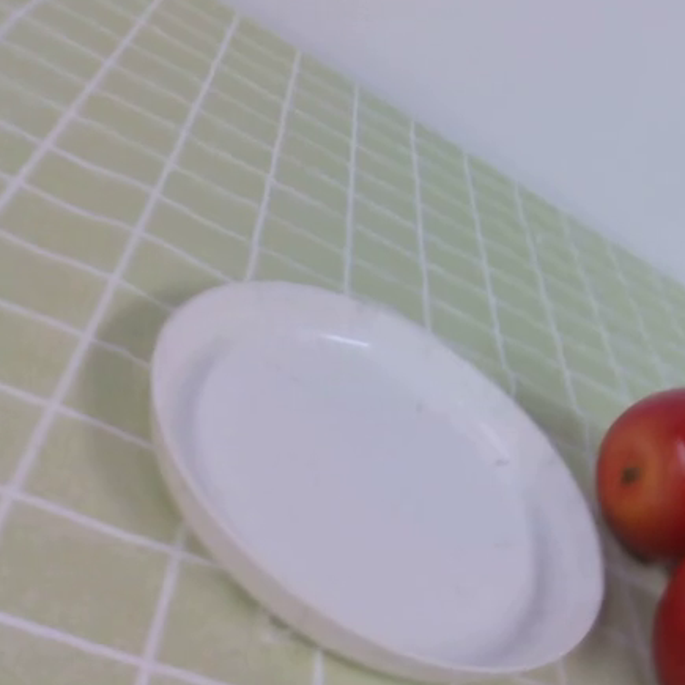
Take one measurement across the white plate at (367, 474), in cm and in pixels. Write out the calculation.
Actual span ≈ 17.7 cm
Edge pixels: (165, 323), (572, 649)
Span in pixels = √((572 - 165)² + (649 - 323)²) = 521 px
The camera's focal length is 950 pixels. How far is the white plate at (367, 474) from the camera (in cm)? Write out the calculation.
Depth = focal length · actual span / span in pixels = 950 · 17.7 / 521 = 32.3 cm
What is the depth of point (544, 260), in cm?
66.7
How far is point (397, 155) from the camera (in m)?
0.66
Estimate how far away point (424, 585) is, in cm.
32.9
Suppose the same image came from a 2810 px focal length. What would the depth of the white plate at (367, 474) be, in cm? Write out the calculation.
Depth = focal length · actual span / span in pixels = 2810 · 17.7 / 521 = 95.5 cm
